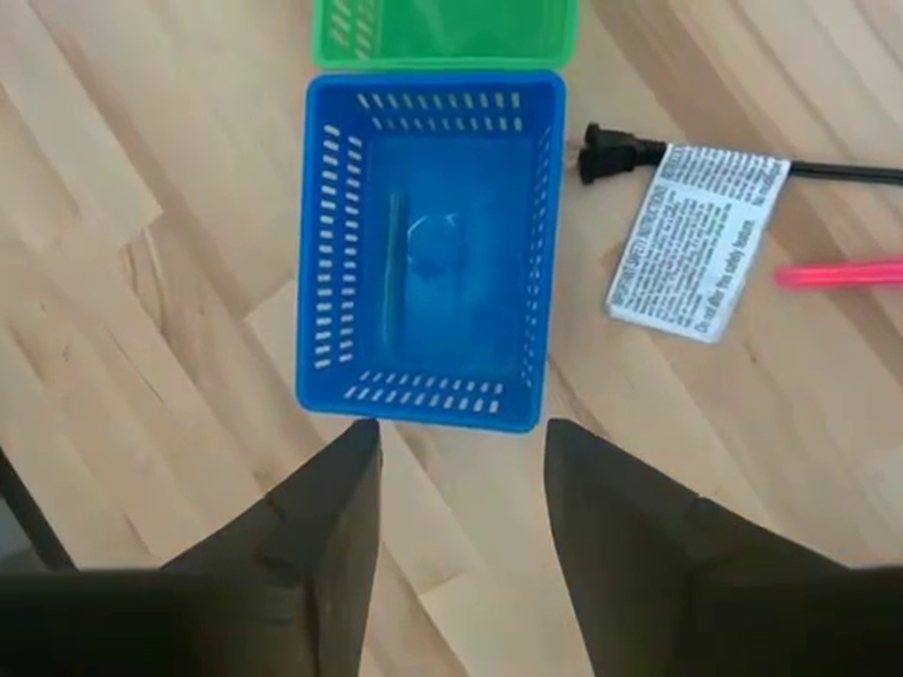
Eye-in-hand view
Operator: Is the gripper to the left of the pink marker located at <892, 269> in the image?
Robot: yes
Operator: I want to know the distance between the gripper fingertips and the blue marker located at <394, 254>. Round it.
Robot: About 9 inches.
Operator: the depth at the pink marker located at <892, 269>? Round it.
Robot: Maybe 11 inches.
